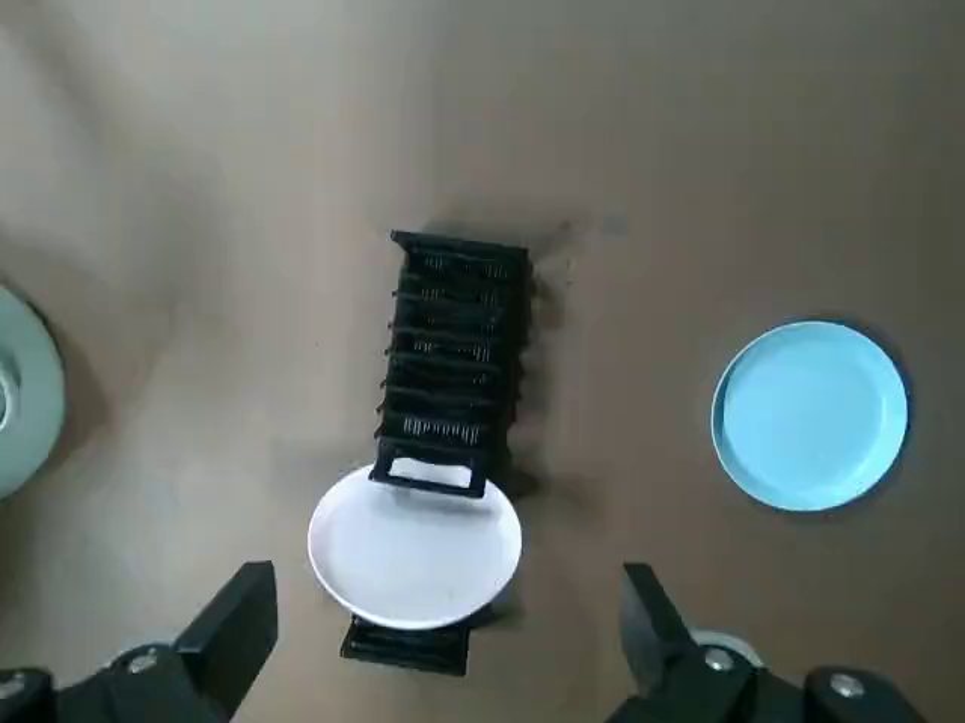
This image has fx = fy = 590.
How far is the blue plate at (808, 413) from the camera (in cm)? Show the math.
Physical size ≈ 18.2 cm
Edges: (712, 415), (906, 415)
Apparent size = 906 - 712 = 194 px
Distance from the camera = focal length * physical size / apparent size = 590 * 18.2 / 194 = 55.4 cm
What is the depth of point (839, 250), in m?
0.554
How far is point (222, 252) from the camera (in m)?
0.586
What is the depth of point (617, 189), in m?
0.559
